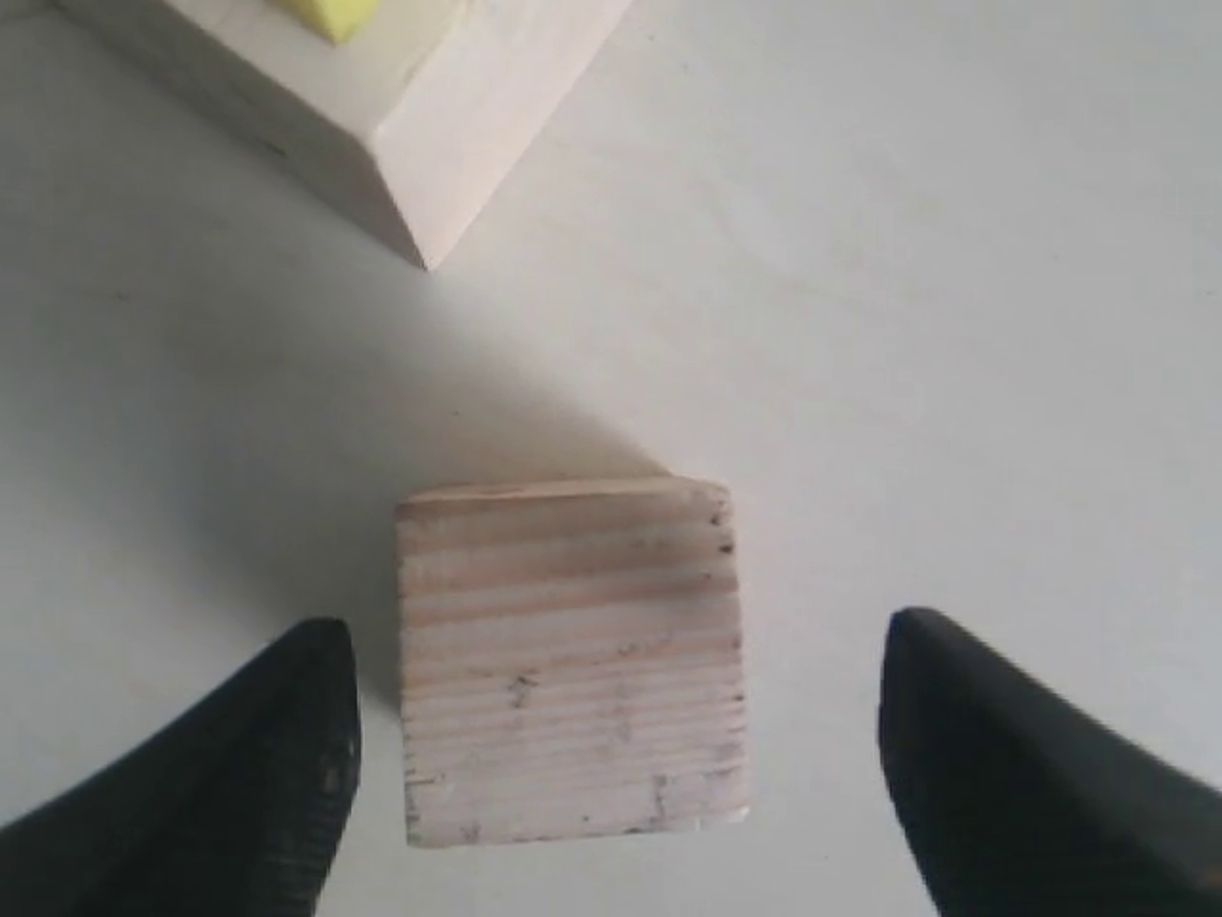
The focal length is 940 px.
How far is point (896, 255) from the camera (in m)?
0.200
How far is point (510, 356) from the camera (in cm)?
19.1
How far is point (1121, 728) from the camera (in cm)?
19.9
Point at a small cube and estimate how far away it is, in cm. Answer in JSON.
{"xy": [575, 707], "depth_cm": 13.9}
